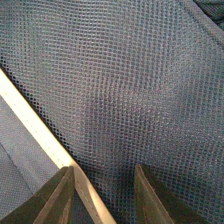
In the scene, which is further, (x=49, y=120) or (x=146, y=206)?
(x=49, y=120)

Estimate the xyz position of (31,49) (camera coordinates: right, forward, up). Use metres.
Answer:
(-0.048, 0.106, 0.037)

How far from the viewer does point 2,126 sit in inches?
4.47

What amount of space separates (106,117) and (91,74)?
25mm

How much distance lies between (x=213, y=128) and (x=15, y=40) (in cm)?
12.1

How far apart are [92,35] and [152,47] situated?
33mm

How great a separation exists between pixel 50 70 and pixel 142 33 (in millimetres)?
55

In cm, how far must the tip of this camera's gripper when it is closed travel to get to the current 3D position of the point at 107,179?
0.5

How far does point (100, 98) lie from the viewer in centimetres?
9.9

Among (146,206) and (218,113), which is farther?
(218,113)

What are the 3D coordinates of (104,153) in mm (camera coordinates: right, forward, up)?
(-4, 99, -23)

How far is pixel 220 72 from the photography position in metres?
0.092

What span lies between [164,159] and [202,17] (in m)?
0.075

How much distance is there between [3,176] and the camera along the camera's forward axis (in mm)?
110

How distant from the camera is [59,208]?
0.065m

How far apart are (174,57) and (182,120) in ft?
0.108

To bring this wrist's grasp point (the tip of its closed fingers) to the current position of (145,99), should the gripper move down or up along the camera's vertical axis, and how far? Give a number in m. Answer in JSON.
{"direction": "up", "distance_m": 0.040}

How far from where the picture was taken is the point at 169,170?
0.094 metres

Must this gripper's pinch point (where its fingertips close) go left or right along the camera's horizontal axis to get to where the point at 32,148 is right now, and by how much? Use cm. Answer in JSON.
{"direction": "left", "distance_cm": 4.3}

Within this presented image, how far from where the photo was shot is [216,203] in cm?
9.0

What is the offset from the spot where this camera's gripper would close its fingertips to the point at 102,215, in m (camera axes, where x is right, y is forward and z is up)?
(-0.001, -0.001, -0.020)

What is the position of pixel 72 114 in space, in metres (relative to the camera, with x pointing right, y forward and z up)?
(-0.022, 0.101, -0.001)

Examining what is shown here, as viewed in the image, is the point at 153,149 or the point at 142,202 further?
the point at 153,149

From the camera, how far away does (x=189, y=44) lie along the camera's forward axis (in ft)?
0.312

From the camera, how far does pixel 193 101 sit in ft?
0.308
